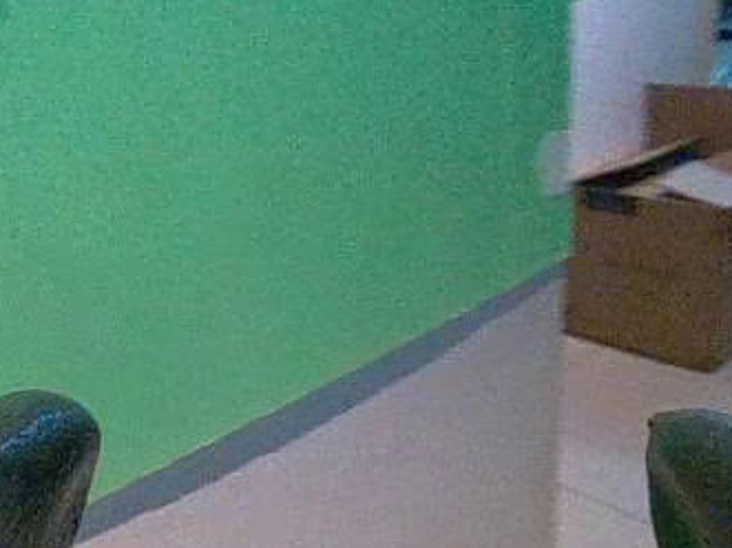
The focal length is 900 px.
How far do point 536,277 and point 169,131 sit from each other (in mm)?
335

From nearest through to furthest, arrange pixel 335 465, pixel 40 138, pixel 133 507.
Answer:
pixel 40 138, pixel 133 507, pixel 335 465

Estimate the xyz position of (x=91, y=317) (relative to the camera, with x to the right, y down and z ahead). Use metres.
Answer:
(-0.123, 0.020, 0.395)

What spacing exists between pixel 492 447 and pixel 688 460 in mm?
585

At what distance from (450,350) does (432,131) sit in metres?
0.150

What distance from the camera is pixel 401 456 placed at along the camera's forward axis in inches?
23.14

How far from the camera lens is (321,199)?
1.569 feet

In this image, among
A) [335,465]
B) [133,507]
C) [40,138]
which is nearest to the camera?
[40,138]

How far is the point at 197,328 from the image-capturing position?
43.9 cm

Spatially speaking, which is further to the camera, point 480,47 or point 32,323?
point 480,47

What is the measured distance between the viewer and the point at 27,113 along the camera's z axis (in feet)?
1.169

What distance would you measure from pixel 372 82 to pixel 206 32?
10.8cm

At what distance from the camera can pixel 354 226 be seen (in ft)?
1.644

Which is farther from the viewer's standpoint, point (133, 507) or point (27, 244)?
point (133, 507)

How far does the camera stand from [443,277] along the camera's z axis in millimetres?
569

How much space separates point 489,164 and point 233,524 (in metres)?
0.270

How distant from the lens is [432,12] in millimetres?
507

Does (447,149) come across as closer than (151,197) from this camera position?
No

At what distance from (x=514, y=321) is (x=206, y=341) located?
0.893 ft

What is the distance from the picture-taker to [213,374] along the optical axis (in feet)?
1.488

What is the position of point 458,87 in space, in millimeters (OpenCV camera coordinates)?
(53, -106, 536)

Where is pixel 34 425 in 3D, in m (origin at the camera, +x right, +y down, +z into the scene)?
(-0.033, 0.015, 0.085)

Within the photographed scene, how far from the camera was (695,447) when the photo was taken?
0.093 m
